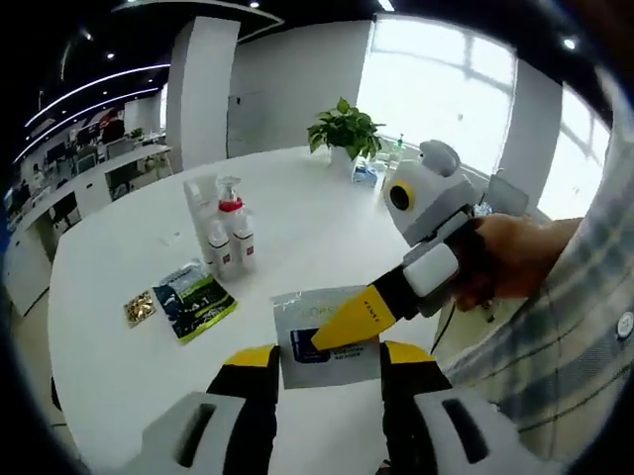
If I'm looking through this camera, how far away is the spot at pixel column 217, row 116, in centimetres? 200.7 centimetres
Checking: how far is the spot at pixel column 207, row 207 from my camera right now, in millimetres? 277 millimetres
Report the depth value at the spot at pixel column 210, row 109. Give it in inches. 73.2 inches
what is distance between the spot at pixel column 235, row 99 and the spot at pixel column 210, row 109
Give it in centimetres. 105.1 centimetres
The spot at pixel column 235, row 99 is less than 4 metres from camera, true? yes
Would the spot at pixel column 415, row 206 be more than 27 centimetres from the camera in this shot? no
